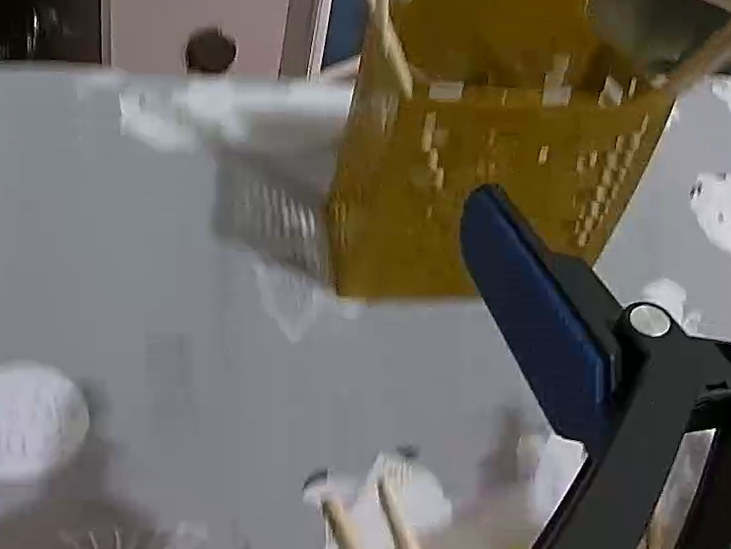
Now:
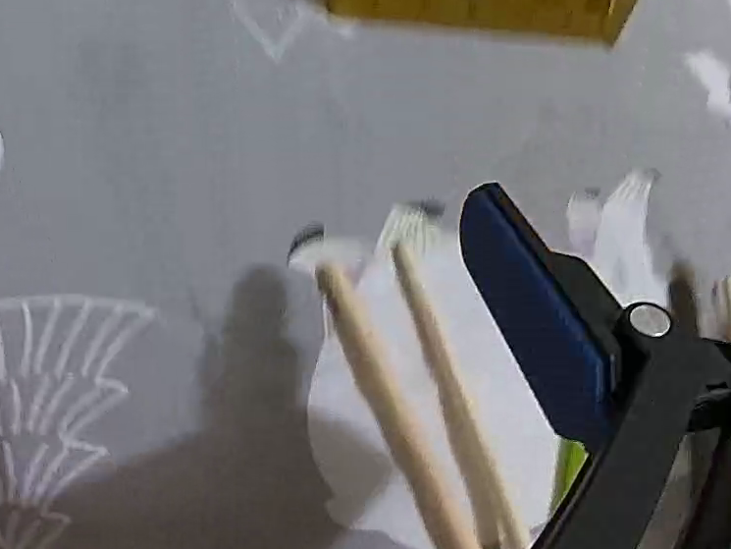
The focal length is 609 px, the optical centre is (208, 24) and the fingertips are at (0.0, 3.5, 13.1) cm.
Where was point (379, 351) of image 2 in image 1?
out of view
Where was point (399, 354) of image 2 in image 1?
out of view
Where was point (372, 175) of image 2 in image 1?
[366, 430]
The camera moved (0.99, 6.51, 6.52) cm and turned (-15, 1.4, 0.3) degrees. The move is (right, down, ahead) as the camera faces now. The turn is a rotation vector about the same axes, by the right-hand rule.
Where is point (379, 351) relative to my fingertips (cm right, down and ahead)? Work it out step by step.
In image 1: out of view, so can't triangulate
Depth by eye ≈ 14.2 cm
Right of the camera ≈ 4.6 cm
Down from the camera ≈ 8.8 cm
From the fingertips = (right, down, depth) - fingertips = (4.6, 8.8, 14.2) - (0.0, 3.5, 13.1) = (4.6, 5.3, 1.1) cm
Between the fingers? no
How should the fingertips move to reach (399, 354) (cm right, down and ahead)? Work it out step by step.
In image 1: out of view, so can't triangulate
Depth by eye ≈ 14.1 cm
Right of the camera ≈ 5.2 cm
Down from the camera ≈ 8.9 cm
From the fingertips = (right, down, depth) - fingertips = (5.2, 8.9, 14.1) - (0.0, 3.5, 13.1) = (5.2, 5.4, 1.0) cm
Between the fingers? no
